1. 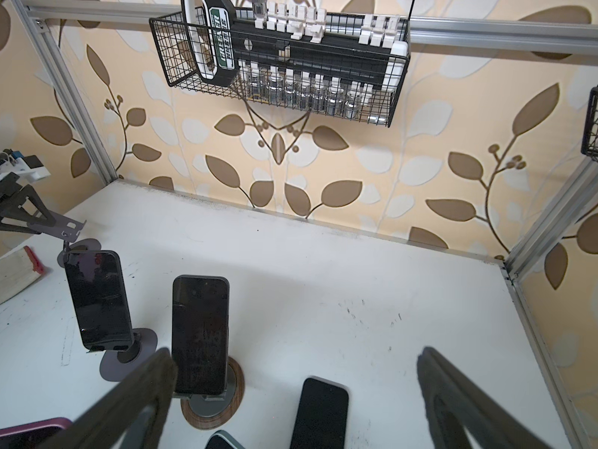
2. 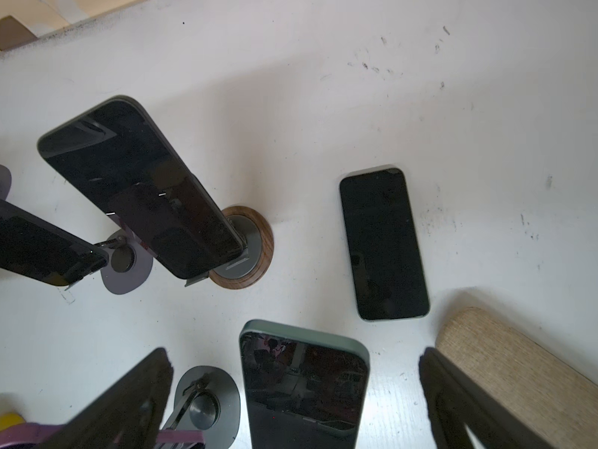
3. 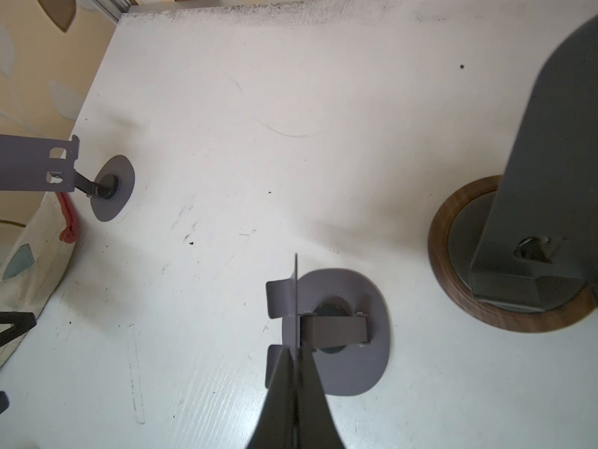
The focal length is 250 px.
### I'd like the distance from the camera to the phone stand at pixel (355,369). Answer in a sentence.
The phone stand at pixel (355,369) sits about 7.3 inches away.

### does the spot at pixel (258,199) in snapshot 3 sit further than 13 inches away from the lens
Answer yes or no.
No.

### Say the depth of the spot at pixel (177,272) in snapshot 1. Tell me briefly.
About 21.4 inches from the camera.

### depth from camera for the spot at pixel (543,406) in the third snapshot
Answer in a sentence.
I'd say 5.9 inches.

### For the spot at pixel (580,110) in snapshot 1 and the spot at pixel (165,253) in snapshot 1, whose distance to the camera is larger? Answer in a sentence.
The spot at pixel (165,253) in snapshot 1 is farther.

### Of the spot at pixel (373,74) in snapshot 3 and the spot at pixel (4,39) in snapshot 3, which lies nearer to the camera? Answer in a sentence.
The spot at pixel (373,74) in snapshot 3 is in front.

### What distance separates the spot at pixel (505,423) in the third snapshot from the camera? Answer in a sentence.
It's 6.1 inches away.

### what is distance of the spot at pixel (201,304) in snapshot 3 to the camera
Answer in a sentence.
It's 9.8 inches away.

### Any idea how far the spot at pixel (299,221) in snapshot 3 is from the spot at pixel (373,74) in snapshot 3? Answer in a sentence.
It comes to 5.6 inches.

